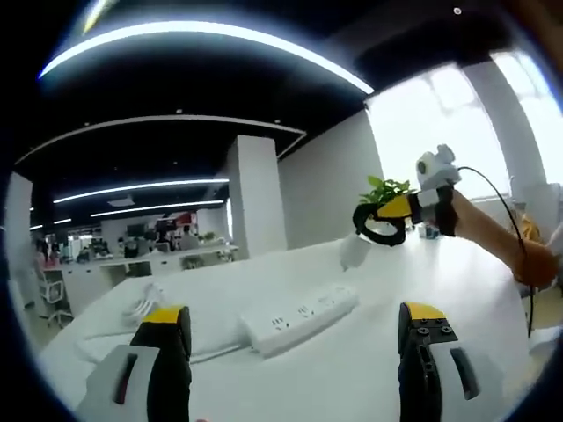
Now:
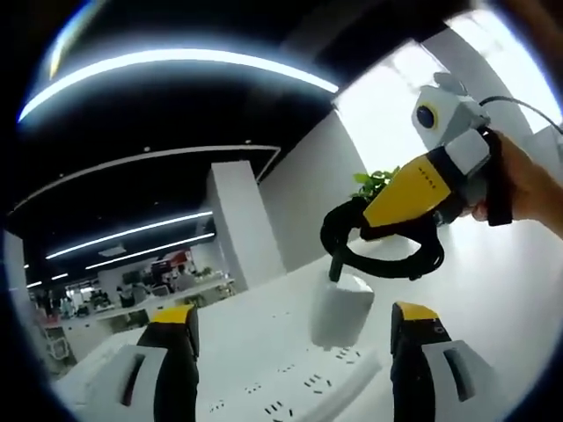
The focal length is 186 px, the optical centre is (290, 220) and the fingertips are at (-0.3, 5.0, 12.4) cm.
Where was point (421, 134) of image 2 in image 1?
[417, 176]
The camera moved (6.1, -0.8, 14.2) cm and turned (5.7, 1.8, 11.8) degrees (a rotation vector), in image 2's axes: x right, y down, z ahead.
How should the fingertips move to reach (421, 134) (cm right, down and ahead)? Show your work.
Match in image 1: (417, 176)
Lens distortion: large, but it has little effect on this depth
With the camera's turn undone = (417, 176) rotated by (-5.7, -1.8, -11.8) degrees = (396, 173)
Disparity in y = 173 - 134 = 39 px
Pixels from centre = 173 - 220 = -47 px
Depth = (focal length * move down - pixels from centre * move ahead) / disparity = (186 * (-0.8) - (-47) * 14.2) / 39 = (-148.8 - (-667.4)) / 39 = 518.6 / 39 = 13.3 cm
Right of the camera: about 12.8 cm
Down from the camera: about -8.3 cm
From the fingertips = (right, down, depth) - fingertips = (12.8, -8.3, 13.3) - (-0.3, 5.0, 12.4) = (13.1, -13.3, 0.9) cm
Between the fingers? no
